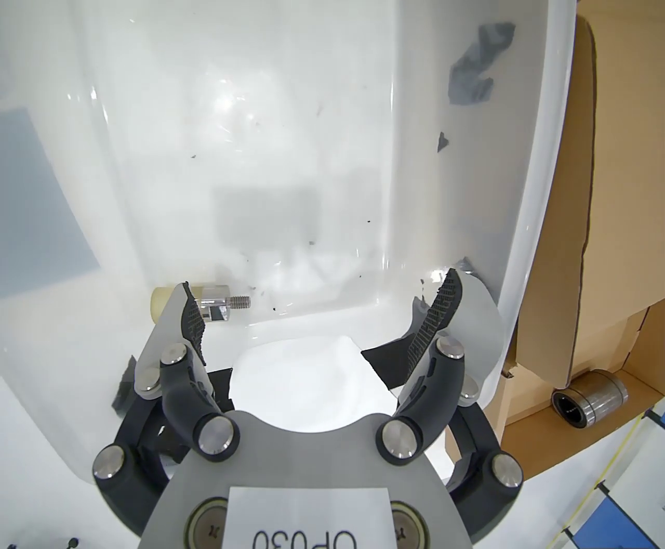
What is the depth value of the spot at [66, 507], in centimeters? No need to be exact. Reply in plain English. The z-distance from the camera to the spot at [66, 507] is 29 cm.
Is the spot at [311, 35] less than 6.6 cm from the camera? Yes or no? no
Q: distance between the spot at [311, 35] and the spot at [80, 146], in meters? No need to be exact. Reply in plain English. Between the spot at [311, 35] and the spot at [80, 146], the distance is 0.14 m.
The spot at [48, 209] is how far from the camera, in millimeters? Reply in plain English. Measured from the camera, the spot at [48, 209] is 146 mm away.
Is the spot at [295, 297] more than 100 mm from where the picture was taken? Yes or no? yes
